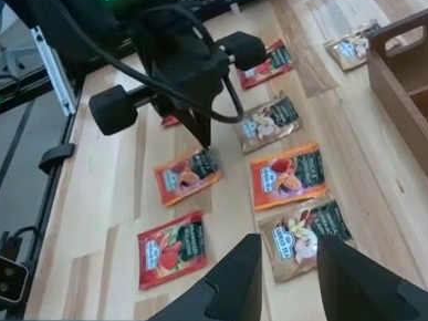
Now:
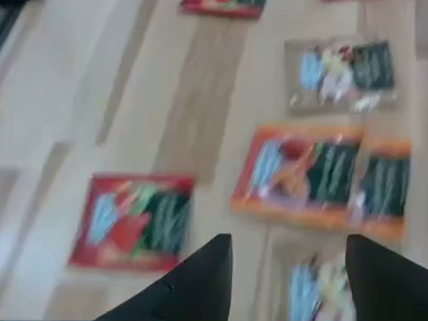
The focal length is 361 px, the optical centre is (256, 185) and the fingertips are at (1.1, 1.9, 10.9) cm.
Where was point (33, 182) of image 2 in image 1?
[101, 255]
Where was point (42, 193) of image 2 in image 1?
[109, 259]
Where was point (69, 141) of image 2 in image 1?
[116, 224]
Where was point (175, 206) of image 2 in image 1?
[194, 230]
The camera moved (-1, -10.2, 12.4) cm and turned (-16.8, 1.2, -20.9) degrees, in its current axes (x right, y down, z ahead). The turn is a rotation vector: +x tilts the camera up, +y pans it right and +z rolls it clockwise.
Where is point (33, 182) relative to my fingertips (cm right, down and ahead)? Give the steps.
Match in image 1: (101, 255)
Lens distortion: small
With the camera's turn undone = (101, 255) rotated by (16.8, -1.2, 20.9) degrees = (95, 88)
Disparity in y = 88 - 182 = -94 px
Pixels from centre = 88 - 185 = -97 px
Depth = (focal length · move down - pixels from centre · move ahead) / disparity = (361 · (-10.2) - (-97) · 12.4) / (-94) = (-3682.2 - (-1202.8)) / (-94) = -2479.4 / (-94) = 26.4 cm
Right of the camera = (x - centre x) · depth / focal length = (33 - 256) · 26.4 / 361 = -16.3 cm
Down from the camera = (y - centre y) · depth / focal length = (182 - 185) · 26.4 / 361 = -0.2 cm
From the fingertips = (right, down, depth) - fingertips = (-16.3, -0.2, 26.4) - (1.1, 1.9, 10.9) = (-17.4, -2.1, 15.5) cm
If I closed now, would that point be between the fingertips? no
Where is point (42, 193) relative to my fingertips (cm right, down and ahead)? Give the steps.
Match in image 1: (109, 259)
Lens distortion: small
With the camera's turn undone = (109, 259) rotated by (16.8, -1.2, 20.9) degrees = (102, 95)
Disparity in y = 95 - 193 = -98 px
Pixels from centre = 95 - 185 = -90 px
Depth = (focal length · move down - pixels from centre · move ahead) / disparity = (361 · (-10.2) - (-90) · 12.4) / (-98) = (-3682.2 - (-1116)) / (-98) = -2566.2 / (-98) = 26.2 cm
Right of the camera = (x - centre x) · depth / focal length = (42 - 256) · 26.2 / 361 = -15.5 cm
Down from the camera = (y - centre y) · depth / focal length = (193 - 185) · 26.2 / 361 = 0.6 cm
From the fingertips = (right, down, depth) - fingertips = (-15.5, 0.6, 26.2) - (1.1, 1.9, 10.9) = (-16.6, -1.3, 15.3) cm
If I closed now, would that point be between the fingertips? no
